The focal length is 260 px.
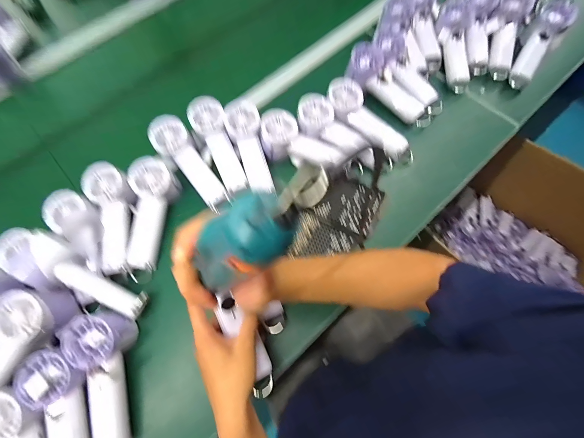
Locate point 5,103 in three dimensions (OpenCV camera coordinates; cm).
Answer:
(-68.9, -27.8, 62.6)

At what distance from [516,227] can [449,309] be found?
3.397ft

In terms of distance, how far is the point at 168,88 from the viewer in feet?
3.111

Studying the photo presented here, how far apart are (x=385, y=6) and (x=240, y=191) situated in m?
0.499

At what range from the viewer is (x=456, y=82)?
53.1cm

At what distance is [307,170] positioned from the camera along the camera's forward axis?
1.599 ft

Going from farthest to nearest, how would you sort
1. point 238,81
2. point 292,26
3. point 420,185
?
point 238,81 > point 292,26 > point 420,185

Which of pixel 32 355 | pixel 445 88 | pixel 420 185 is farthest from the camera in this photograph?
pixel 445 88

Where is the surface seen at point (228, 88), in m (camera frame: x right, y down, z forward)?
(-0.251, -0.519, 1.036)

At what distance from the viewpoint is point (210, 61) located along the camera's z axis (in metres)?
0.962

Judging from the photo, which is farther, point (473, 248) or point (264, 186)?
point (473, 248)

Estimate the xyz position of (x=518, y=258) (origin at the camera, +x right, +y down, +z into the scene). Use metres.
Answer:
(0.853, 0.147, 0.980)

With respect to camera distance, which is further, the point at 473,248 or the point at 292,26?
the point at 473,248

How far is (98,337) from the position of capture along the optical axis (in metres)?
0.364

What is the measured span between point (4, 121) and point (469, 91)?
3.566 feet

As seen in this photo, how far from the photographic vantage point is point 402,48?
511mm

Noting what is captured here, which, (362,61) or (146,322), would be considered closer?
(146,322)

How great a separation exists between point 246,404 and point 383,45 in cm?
64.6

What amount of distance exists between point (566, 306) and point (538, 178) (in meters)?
0.913

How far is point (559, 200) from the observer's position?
0.877m

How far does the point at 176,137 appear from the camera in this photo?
459 millimetres

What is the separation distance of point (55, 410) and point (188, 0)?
1088 mm

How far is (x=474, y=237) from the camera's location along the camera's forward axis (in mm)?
1034
